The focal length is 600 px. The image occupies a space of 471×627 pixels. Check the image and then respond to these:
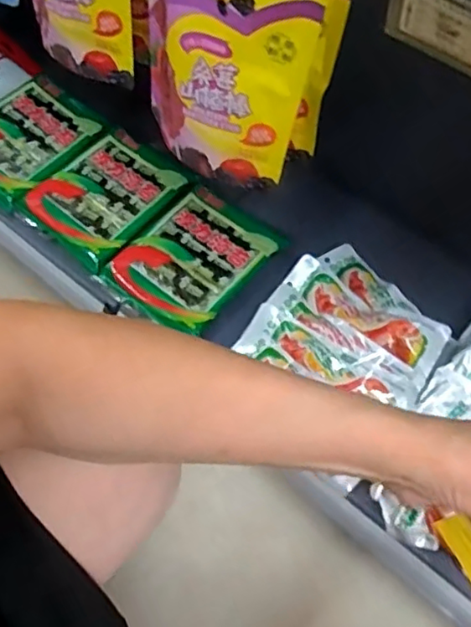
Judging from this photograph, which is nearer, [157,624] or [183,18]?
[183,18]

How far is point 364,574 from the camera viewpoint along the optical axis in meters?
0.697

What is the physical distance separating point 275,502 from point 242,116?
461mm

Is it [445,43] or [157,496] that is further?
[157,496]

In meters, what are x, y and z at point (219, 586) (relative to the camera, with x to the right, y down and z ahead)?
(-0.021, 0.309, 0.685)

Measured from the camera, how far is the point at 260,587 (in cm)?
68.9

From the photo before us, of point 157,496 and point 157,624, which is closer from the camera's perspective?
point 157,496

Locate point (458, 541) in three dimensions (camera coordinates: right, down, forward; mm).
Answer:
(125, 129, 353)

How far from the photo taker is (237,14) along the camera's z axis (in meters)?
0.441

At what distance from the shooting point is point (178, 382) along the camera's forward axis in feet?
0.985

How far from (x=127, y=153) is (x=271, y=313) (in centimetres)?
28.3

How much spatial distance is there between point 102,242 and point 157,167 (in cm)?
12.8

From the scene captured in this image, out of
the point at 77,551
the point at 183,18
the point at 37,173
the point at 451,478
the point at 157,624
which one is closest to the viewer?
the point at 451,478

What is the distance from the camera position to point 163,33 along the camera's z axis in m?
0.511

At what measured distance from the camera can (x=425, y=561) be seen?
0.599 metres

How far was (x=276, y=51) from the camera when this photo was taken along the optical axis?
0.449 meters

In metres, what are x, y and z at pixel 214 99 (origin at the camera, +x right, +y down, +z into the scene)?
(-0.020, -0.178, 0.501)

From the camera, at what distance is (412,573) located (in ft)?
1.989

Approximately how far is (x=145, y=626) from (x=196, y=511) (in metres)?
0.137

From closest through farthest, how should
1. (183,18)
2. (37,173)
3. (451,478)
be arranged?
1. (451,478)
2. (183,18)
3. (37,173)

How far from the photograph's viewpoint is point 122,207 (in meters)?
0.728

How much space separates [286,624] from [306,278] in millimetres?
388

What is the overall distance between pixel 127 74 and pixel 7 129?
26.8 centimetres
